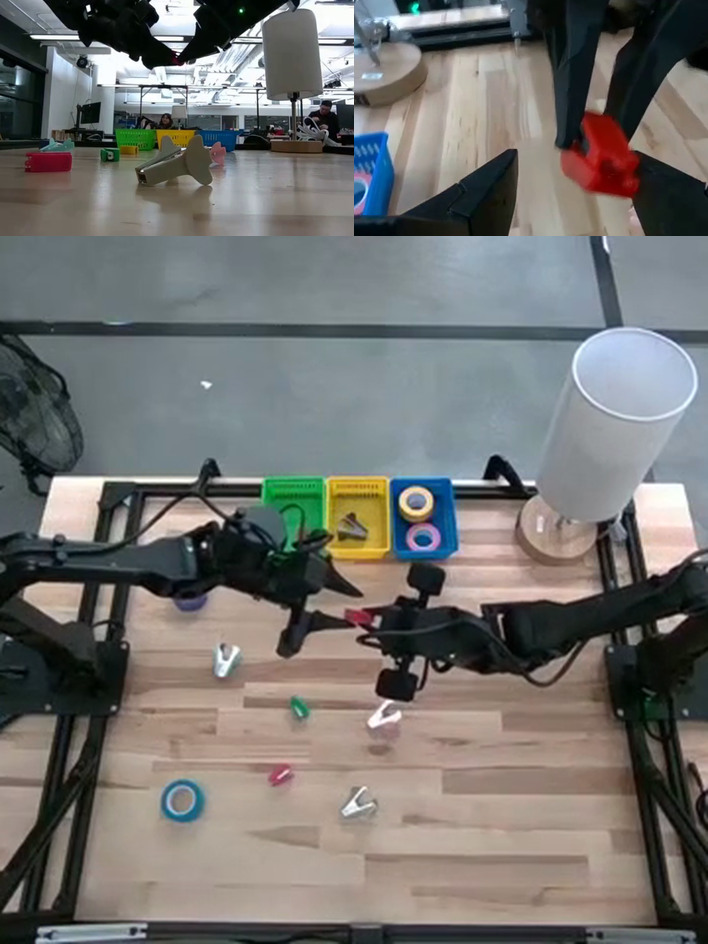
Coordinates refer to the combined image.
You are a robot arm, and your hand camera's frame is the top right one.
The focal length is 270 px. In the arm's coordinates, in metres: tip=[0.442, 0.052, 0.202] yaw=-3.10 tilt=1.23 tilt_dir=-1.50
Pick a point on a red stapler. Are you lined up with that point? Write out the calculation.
Red stapler: at (603, 156)
Spot straight below the gripper: (574, 167)
Gap right in the picture ≈ 0.010 m
Gap up in the picture ≈ -0.006 m (as if seen from straight overhead; perspective puts the point's pixel above the landing spot)
Picture right, in the arm's axes = (cos(yaw), sin(yaw)) = (cos(-3.10), sin(-3.10)) = (-0.999, -0.042)
Picture up, in the arm's axes = (-sin(yaw), cos(yaw)) = (0.042, -0.999)
Move = gap right × picture right + gap up × picture up = 0.010 × (-0.999, -0.042) + (-0.006) × (0.042, -0.999) = (-0.010, 0.006) m
Goal = tip + move = (0.442, 0.052) + (-0.010, 0.006) = (0.432, 0.058) m
Distance to move = √((-0.010)² + 0.006²) = 0.012 m
Lined up (within 0.02 m)? 0.012 < 0.02, so yes
